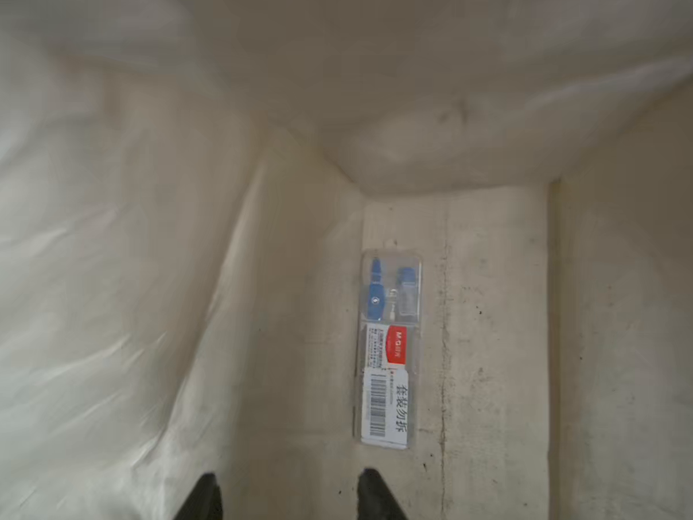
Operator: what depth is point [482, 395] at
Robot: 259 mm
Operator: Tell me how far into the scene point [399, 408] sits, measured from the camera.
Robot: 264 mm
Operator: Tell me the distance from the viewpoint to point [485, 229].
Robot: 271 mm
